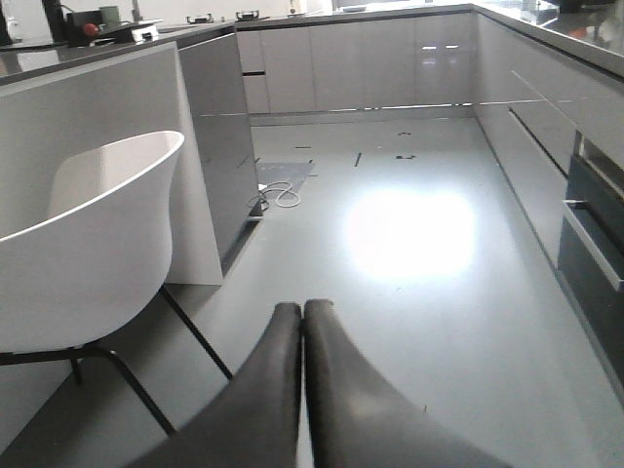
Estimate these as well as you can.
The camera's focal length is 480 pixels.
Operator: Which one is more distant from the lens: pixel <604, 110> or pixel <376, 64>?
Robot: pixel <376, 64>
Operator: Could you estimate how far pixel <463, 23> is from the camera, in centimetres? Round it.
Robot: roughly 346 centimeters
Operator: Not the pixel distance, the real one: how far is pixel <463, 23> from pixel <467, 104>, in centimetres? Round it.
Robot: roughly 58 centimeters
